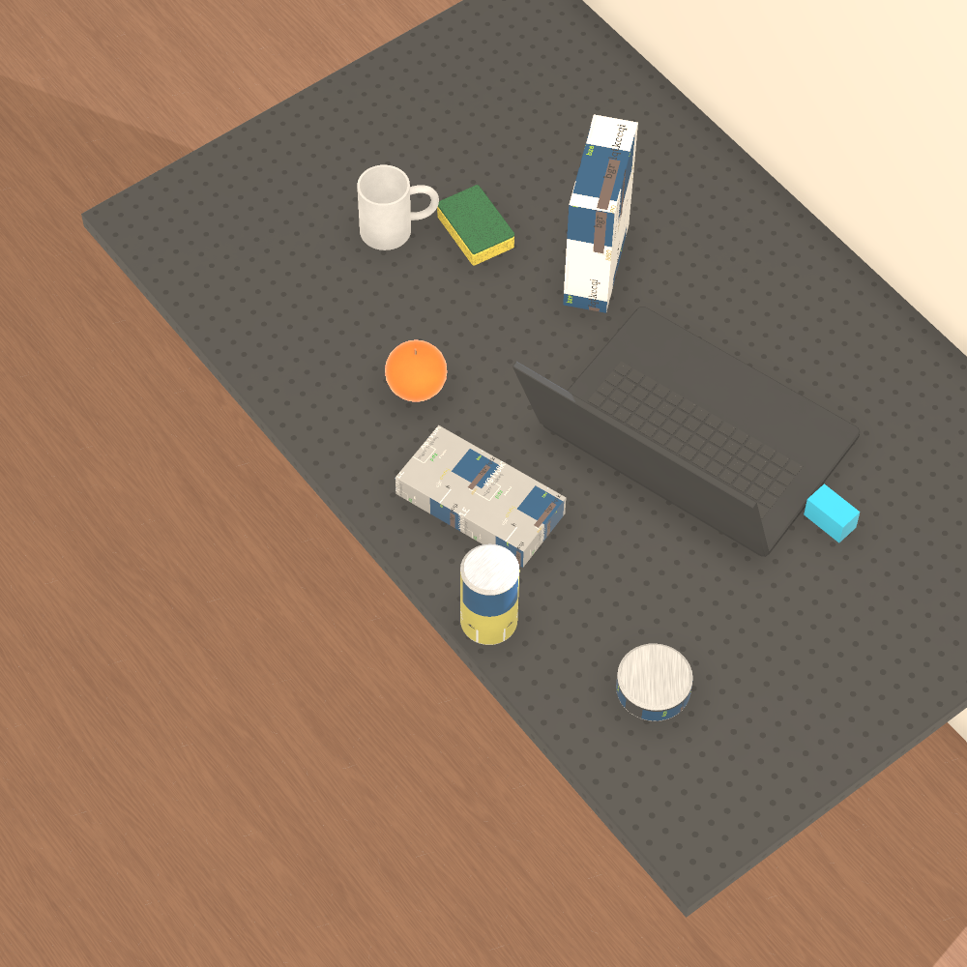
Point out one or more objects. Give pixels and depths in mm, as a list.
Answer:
- block [832,512]: 2865 mm
- can [654,682]: 2741 mm

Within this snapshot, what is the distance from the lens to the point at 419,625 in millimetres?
3688

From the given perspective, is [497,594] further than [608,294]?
No

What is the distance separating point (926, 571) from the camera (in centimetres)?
286.3

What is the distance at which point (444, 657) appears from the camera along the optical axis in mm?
3659

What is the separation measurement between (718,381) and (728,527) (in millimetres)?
234

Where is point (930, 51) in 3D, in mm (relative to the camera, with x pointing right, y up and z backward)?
(505, 487, -2756)

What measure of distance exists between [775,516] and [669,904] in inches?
31.15

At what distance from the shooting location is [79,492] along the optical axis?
12.507 ft

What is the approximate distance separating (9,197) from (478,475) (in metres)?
1.553

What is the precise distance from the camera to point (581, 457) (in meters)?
2.946

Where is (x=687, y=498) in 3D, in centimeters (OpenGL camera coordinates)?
(23.6, -1.7, -283.7)

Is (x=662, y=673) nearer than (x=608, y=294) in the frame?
Yes

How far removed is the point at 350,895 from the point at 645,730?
2.790 feet

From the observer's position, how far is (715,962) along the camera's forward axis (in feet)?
11.154

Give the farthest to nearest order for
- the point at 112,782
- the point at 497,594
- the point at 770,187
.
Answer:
the point at 112,782
the point at 770,187
the point at 497,594

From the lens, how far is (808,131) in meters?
3.056

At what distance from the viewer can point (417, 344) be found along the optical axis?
9.685ft
